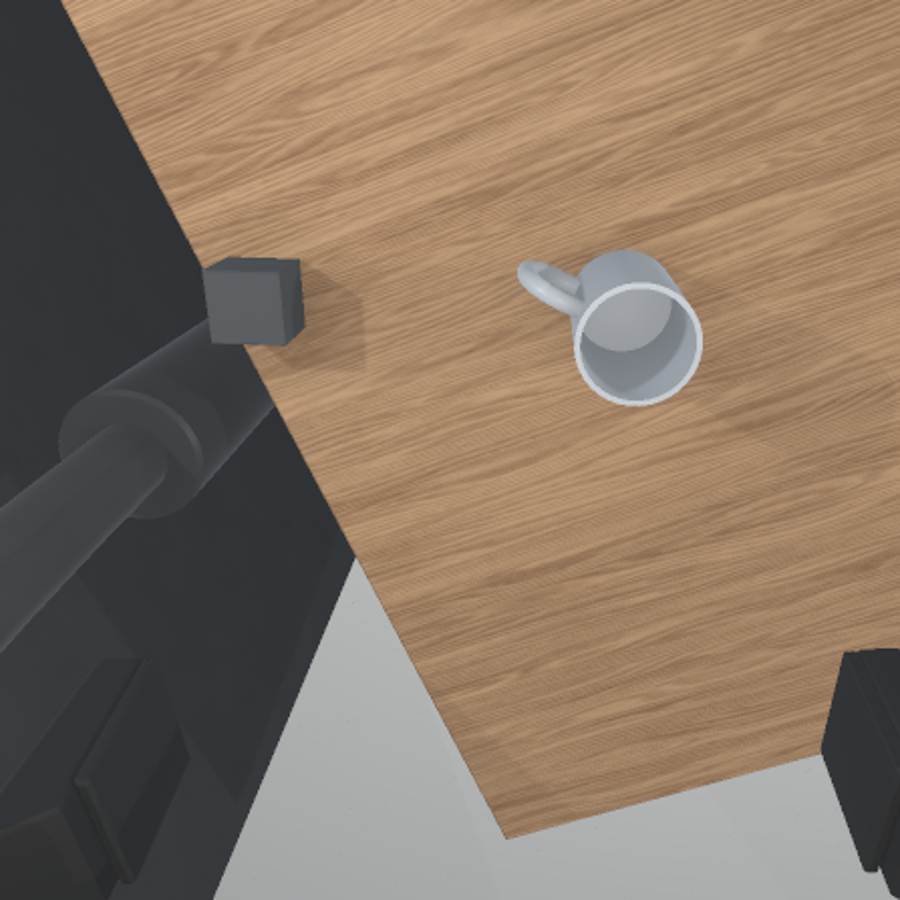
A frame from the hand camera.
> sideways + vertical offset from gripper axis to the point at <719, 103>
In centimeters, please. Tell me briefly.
10.6 centimeters to the right and 2.7 centimeters up, roughly.
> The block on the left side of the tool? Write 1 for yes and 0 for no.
1
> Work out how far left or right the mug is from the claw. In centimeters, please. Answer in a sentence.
It comes to 5.8 centimeters to the right.
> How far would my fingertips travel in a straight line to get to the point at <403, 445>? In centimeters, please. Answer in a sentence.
I'd put it at 41.7 centimeters.
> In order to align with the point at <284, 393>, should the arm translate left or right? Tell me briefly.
Hmm, left.
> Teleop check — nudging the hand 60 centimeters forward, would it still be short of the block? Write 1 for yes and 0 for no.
0
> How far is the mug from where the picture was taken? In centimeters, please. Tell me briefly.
Around 48.6 centimeters.
